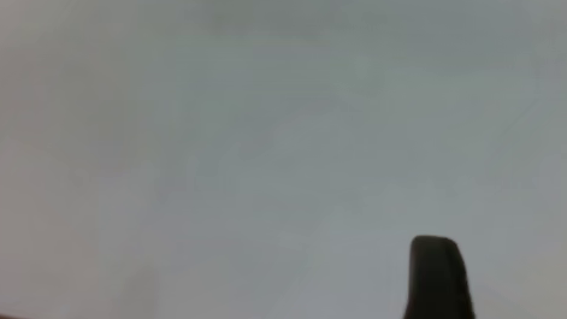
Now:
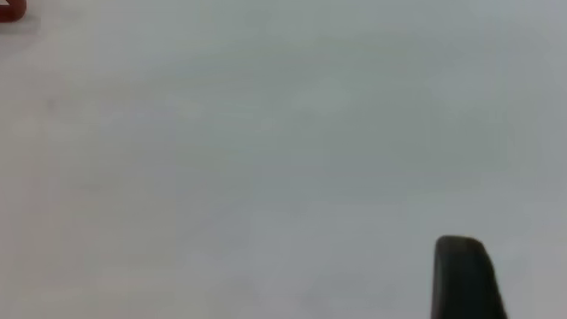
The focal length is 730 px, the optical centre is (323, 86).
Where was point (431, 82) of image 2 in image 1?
out of view
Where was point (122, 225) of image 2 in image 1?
[271, 176]
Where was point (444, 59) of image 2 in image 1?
out of view
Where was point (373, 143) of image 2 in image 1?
[552, 153]
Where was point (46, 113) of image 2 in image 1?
[215, 37]
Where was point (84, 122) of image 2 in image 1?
[251, 55]
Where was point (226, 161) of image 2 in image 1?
[388, 134]
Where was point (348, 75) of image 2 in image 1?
[540, 66]
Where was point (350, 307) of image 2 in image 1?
out of view
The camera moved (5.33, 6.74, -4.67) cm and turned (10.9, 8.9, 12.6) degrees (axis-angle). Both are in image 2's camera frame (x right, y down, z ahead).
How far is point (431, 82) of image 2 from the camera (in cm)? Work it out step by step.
In image 1: out of view, so can't triangulate
Depth ≈ 55.1 cm
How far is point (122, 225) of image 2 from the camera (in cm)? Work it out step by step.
In image 1: (271, 176)
Lens distortion: small
Corrected for the turn = (271, 176) rotated by (-10.9, -8.9, -12.6) degrees = (189, 348)
Parallax in y = 348 − 225 = 123 px
Pixels from centre = 348 − 86 = 262 px
Depth = (focal length × move down − pixels from centre × move ahead) ÷ parallax = (730 × 6.74 − 262 × (-4.67)) ÷ 123 = (4920.2 − (-1223.54)) ÷ 123 = 6143.74 ÷ 123 = 49.9 cm
